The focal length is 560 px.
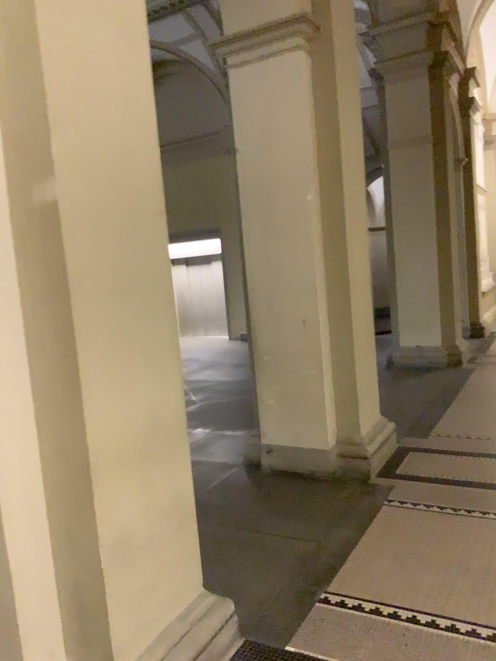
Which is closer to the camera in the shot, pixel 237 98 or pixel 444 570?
pixel 444 570

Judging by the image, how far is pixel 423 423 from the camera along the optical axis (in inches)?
194

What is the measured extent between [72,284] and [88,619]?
3.61ft

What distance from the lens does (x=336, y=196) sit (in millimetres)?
4020

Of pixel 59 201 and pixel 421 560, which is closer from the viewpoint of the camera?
pixel 59 201

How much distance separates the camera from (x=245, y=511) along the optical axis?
11.9ft

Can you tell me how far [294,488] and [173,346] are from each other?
85.9 inches

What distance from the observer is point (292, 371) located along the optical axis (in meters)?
4.12

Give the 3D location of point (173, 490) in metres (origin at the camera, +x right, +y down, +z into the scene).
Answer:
(-0.29, 0.62, 2.14)

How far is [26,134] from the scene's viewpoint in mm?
1693

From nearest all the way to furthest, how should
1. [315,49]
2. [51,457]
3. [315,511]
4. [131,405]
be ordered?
[51,457], [131,405], [315,511], [315,49]

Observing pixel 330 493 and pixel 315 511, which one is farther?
pixel 330 493

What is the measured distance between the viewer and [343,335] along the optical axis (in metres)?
4.22

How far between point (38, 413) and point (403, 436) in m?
3.59

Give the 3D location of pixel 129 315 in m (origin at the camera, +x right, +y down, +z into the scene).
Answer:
(-0.42, -0.05, 1.96)

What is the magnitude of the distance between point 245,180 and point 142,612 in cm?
299

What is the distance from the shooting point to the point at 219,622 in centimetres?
226

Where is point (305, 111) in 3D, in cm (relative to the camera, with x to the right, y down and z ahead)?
(38, -150, 383)

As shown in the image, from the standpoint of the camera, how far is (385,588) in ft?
8.48

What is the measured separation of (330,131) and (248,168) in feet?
2.08

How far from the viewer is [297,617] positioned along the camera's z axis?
2449 millimetres

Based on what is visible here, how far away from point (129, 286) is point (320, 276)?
224cm

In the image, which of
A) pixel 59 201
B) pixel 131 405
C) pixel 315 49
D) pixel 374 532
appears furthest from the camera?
pixel 315 49
